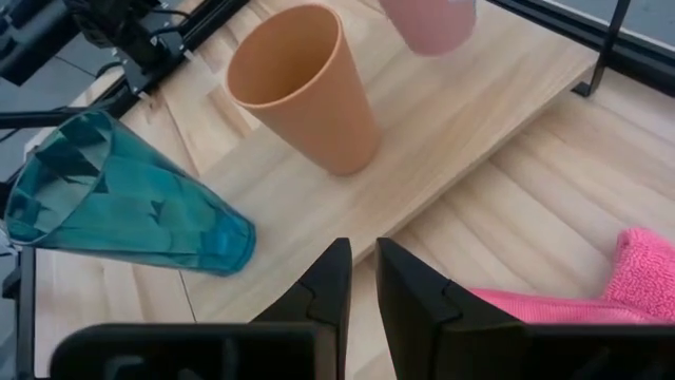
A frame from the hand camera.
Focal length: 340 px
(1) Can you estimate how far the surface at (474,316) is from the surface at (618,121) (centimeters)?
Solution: about 31.3 cm
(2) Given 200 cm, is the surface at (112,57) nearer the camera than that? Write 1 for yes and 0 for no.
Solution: 1
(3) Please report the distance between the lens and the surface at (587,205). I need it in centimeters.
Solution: about 26.5 cm
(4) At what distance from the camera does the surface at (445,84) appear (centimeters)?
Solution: about 31.2 cm
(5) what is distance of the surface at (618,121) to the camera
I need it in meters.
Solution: about 0.280 m
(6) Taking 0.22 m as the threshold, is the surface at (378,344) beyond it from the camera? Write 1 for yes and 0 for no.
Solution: 1
